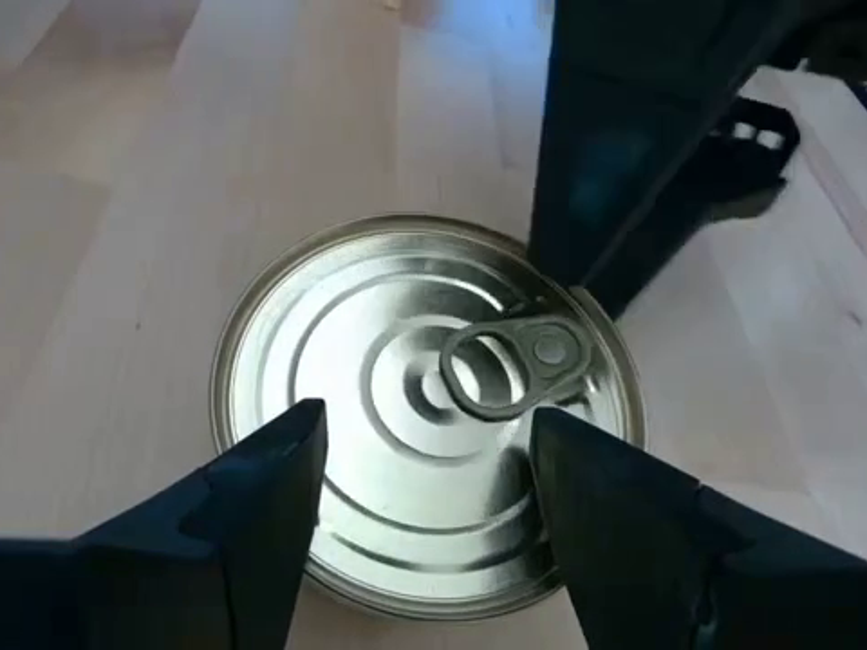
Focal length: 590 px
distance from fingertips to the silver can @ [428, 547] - 0.02 metres
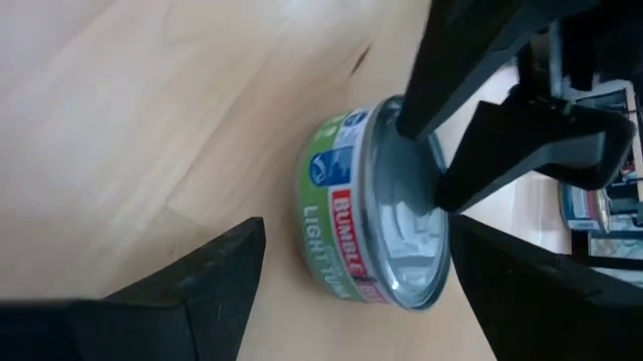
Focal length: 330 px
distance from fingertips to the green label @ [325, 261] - 0.02 metres
